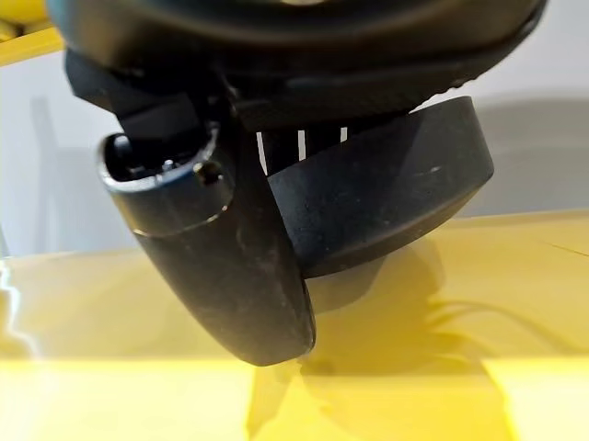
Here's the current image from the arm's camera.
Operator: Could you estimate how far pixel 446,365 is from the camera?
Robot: 137 mm
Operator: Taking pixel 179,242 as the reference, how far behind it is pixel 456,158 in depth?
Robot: 26 mm
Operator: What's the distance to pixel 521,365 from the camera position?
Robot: 132 mm
